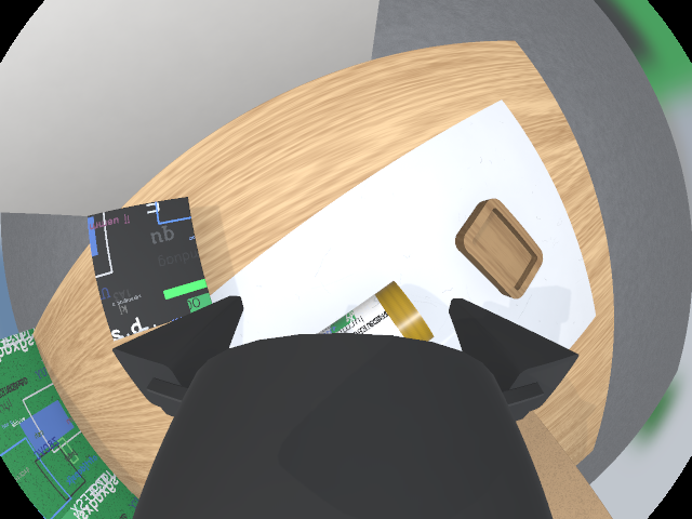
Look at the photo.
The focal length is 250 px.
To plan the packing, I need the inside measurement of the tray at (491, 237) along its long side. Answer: 6cm.
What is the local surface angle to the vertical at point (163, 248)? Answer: 43 degrees.
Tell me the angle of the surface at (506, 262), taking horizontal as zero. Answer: 0 degrees.
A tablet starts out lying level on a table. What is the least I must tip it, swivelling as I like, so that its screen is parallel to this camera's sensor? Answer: 4 degrees.
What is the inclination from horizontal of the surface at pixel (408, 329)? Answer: 2 degrees.
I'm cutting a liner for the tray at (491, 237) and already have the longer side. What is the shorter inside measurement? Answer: 3cm.
